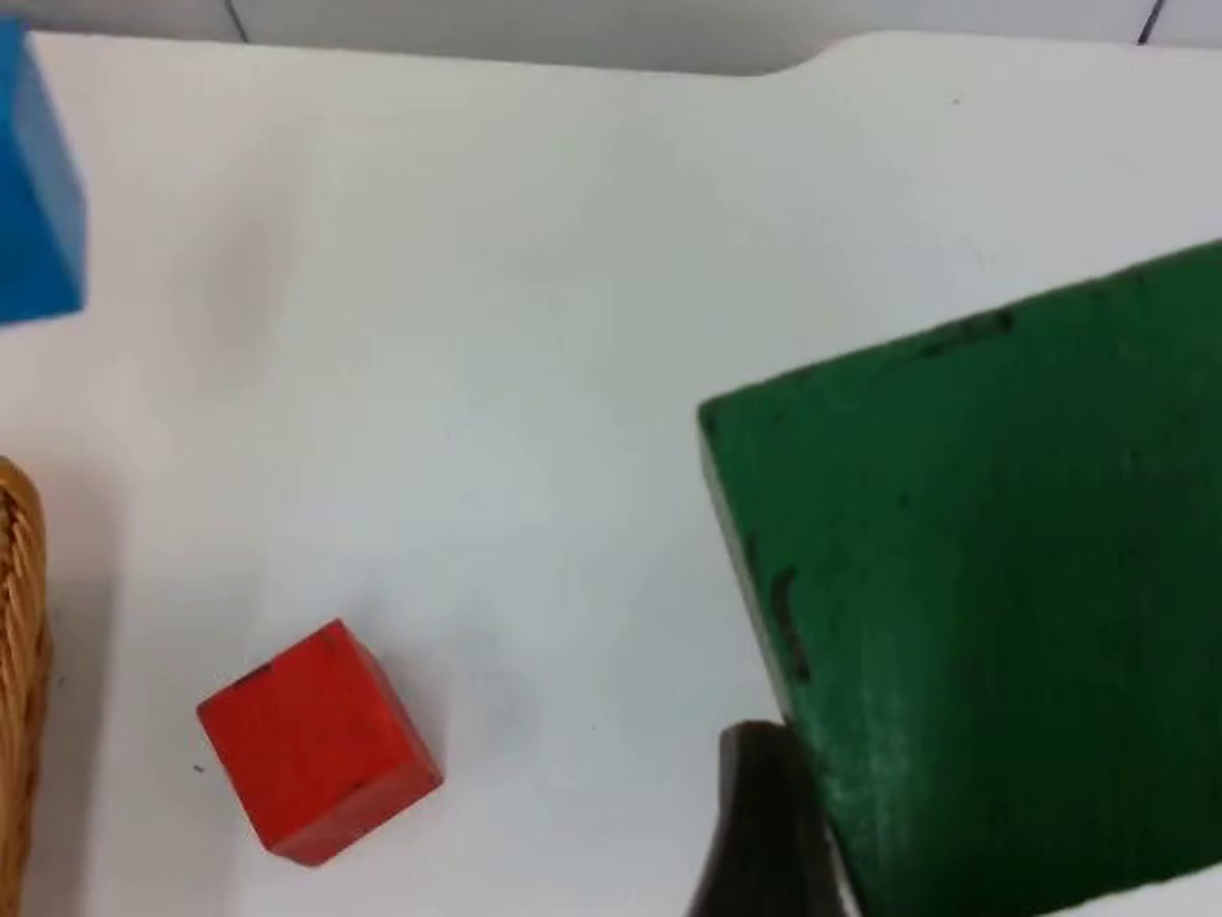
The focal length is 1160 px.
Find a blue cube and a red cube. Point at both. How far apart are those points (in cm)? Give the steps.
Blue cube: pixel (41, 186), depth ≈ 25.4 cm
Red cube: pixel (319, 749), depth ≈ 34.2 cm
Difference in the image plane ≈ 14.7 cm
Depth difference = 34.2 - 25.4 = 8.8 cm
Total distance = √(difference in the image plane² + depth difference²) = √(14.7² + 8.8²) = 17.1 cm
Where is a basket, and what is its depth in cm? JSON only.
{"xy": [31, 707], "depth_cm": 38.1}
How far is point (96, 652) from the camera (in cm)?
41.2
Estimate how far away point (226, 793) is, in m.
0.390
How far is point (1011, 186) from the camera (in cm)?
46.8
